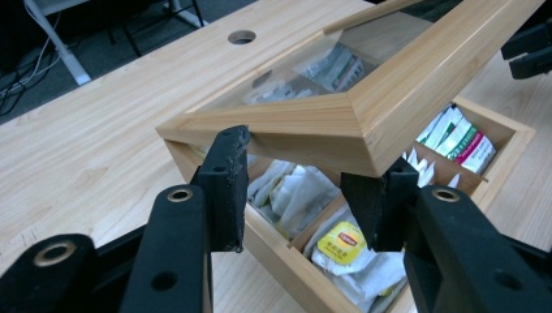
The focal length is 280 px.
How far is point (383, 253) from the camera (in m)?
0.20
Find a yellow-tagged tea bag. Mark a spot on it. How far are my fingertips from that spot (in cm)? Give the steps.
Where the fingertips would meet: at (301, 161), depth ~ 11.2 cm
Yellow-tagged tea bag: at (341, 244), depth ~ 19.8 cm
Forward = object depth - fingertip depth = 19.8 - 11.2 = 8.6 cm
Right of the fingertips ~ 3.6 cm
Down from the fingertips ~ 5.9 cm
Total distance = sqrt(forward**2 + right**2 + down**2) = sqrt(8.6**2 + 3.6**2 + 5.9**2) = 11.0 cm
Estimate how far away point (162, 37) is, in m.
1.81
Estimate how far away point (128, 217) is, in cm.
28.9
